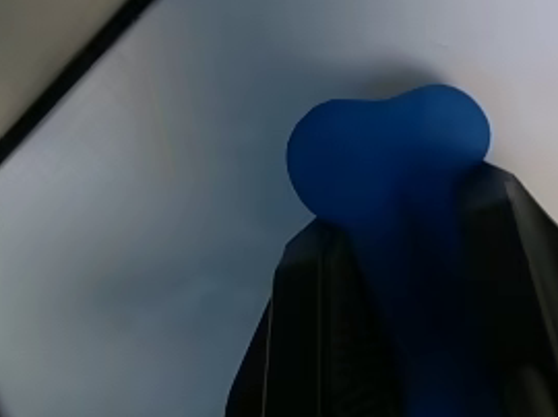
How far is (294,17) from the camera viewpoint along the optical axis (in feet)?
0.481

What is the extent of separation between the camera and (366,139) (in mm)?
124

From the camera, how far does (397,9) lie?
0.138m

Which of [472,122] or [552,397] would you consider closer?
[552,397]

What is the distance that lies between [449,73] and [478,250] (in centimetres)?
4.4

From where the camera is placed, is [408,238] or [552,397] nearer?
[552,397]

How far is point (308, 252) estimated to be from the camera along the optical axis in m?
0.119

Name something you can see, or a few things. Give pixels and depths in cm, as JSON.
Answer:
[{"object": "eraser", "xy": [387, 149], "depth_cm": 12.3}]

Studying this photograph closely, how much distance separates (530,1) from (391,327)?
57 mm

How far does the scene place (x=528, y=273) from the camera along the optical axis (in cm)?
9.5

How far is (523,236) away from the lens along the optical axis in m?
0.100

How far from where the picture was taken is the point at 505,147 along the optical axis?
134 millimetres

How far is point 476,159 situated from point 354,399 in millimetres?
41

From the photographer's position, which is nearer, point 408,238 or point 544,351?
point 544,351

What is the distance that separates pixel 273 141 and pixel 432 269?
4.5 cm

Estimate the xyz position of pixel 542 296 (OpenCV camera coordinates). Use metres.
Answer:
(0.030, 0.010, 0.092)

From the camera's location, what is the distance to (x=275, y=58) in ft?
0.492

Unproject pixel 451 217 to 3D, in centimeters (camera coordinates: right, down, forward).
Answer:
(2.6, 0.1, 12.0)
